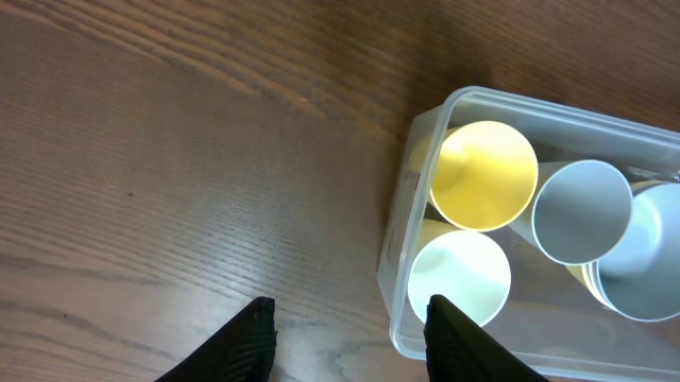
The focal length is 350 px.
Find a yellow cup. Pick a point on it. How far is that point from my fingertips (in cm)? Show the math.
Where the fingertips would meet: at (339, 313), depth ≈ 9.5 cm
Yellow cup: at (482, 190), depth ≈ 27.8 cm
Forward = object depth - fingertip depth = 27.8 - 9.5 = 18.3 cm
Right of the fingertips ≈ 11.4 cm
Down from the fingertips ≈ -3.5 cm
Total distance = sqrt(forward^2 + right^2 + down^2) = sqrt(18.3^2 + 11.4^2 + (-3.5)^2) = 21.8 cm
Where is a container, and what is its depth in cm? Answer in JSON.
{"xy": [572, 339], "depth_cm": 36.6}
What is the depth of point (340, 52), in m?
0.293
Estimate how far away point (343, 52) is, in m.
0.293
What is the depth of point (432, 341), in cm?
8.6
